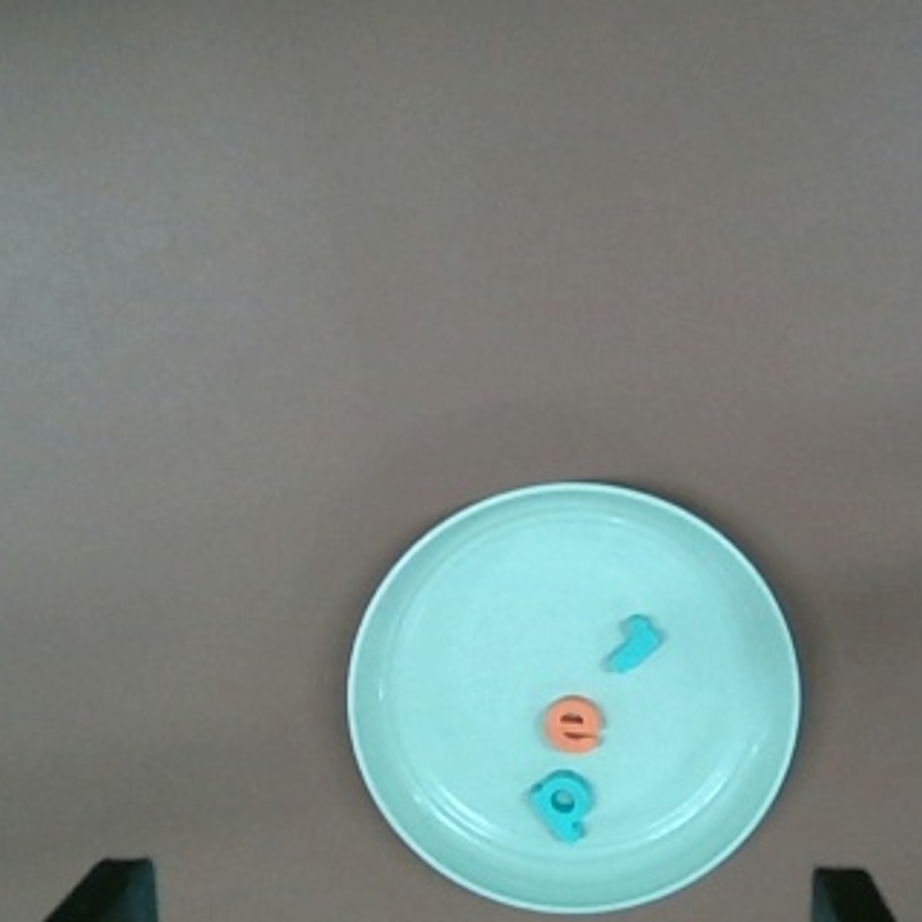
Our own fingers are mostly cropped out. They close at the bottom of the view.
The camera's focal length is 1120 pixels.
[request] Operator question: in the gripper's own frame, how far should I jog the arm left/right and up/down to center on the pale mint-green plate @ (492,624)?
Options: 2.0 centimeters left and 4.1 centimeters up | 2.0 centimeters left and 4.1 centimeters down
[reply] 2.0 centimeters left and 4.1 centimeters down
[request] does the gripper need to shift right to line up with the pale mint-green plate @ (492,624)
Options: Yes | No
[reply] No
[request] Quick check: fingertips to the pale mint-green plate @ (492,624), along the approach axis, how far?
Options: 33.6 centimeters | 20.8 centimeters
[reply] 33.6 centimeters
